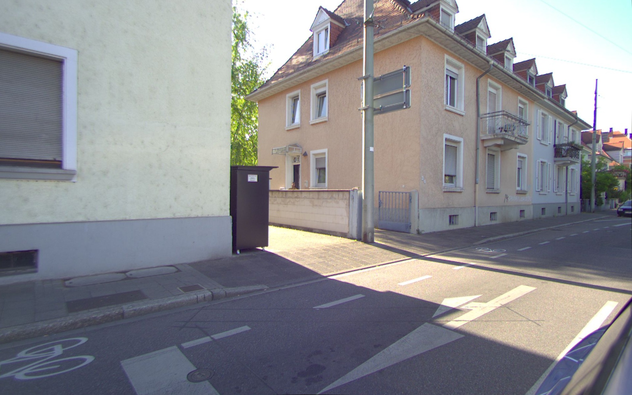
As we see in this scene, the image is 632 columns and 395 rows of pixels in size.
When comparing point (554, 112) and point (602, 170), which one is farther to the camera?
point (602, 170)

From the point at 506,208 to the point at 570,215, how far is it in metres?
10.2

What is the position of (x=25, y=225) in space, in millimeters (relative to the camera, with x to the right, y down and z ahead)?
(-4372, 465, 4998)

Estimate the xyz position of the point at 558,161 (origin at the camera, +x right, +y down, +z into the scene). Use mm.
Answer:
(17856, -2248, 23622)

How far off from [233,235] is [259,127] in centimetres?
1460

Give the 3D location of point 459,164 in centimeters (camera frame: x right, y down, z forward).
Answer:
(648, -124, 1432)

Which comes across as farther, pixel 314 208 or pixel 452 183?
pixel 452 183

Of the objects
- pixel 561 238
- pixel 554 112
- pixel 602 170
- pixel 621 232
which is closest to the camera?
pixel 561 238

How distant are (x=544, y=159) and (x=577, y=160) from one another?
4.79 m

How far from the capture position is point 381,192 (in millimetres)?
13466

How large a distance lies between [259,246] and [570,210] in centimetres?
2775

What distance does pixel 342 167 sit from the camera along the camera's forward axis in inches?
598

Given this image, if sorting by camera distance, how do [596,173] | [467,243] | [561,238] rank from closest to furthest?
[467,243], [561,238], [596,173]

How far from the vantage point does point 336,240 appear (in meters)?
9.39

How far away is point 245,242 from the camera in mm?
7472

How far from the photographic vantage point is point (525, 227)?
47.0ft

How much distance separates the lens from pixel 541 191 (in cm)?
2124

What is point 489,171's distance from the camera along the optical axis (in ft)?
53.6

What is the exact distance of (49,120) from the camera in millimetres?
5326

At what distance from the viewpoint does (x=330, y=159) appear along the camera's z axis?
1581 cm

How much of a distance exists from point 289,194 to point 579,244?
9692mm

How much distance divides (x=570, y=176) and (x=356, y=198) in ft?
81.0

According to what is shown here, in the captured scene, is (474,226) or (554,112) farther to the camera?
(554,112)
